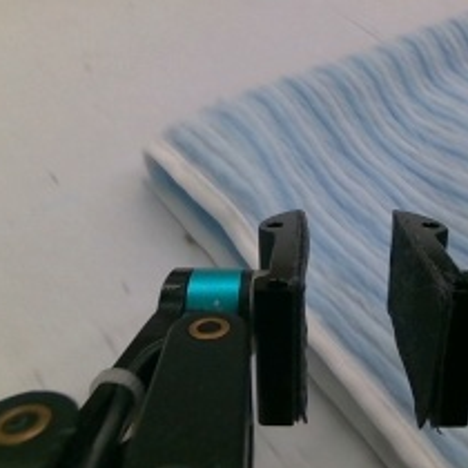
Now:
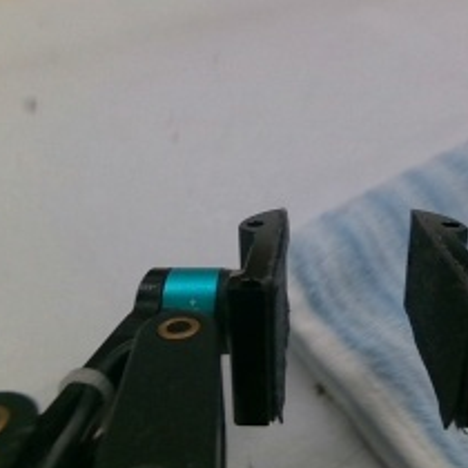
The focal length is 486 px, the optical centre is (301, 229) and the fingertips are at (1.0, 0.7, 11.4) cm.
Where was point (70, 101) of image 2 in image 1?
out of view
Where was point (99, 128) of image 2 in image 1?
[21, 61]
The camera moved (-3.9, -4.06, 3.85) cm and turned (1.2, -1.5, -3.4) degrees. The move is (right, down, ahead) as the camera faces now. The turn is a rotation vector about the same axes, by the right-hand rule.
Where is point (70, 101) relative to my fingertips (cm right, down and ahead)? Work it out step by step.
Match in image 1: out of view, so can't triangulate
Estimated depth ≈ 19.6 cm
Right of the camera = (x − centre x) × depth / focal length = (70 − 301) × 19.6 / 486 = -9.3 cm
Down from the camera = (y − centre y) × depth / focal length = (101 − 229) × 19.6 / 486 = -5.2 cm
Offset = (right, down, depth) − fingertips = (-9.3, -5.2, 19.6) − (1.0, 0.7, 11.4) = (-10.3, -5.9, 8.2) cm
Would closing now pinch that exact spot? no
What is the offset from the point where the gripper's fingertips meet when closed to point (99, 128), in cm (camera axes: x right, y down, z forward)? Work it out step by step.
Match in image 1: (21, 61)
Lens distortion: small
Without the rotation = (21, 61) rotated by (-1.2, 1.5, 3.4) degrees = (49, 59)
Disparity in y = 59 − 128 = -69 px
Pixels from centre = 59 − 229 = -170 px
Depth = (focal length × move down − pixels from centre × move ahead) / disparity = (486 × (-4.06) − (-170) × 3.85) / (-69) = (-1973.16 − (-654.5)) / (-69) = -1318.66 / (-69) = 19.1 cm
Right of the camera = (x − centre x) × depth / focal length = (99 − 301) × 19.1 / 486 = -7.9 cm
Down from the camera = (y − centre y) × depth / focal length = (128 − 229) × 19.1 / 486 = -4.0 cm
Offset = (right, down, depth) − fingertips = (-7.9, -4.0, 19.1) − (1.0, 0.7, 11.4) = (-8.9, -4.7, 7.7) cm
Would closing now pinch that exact spot? no
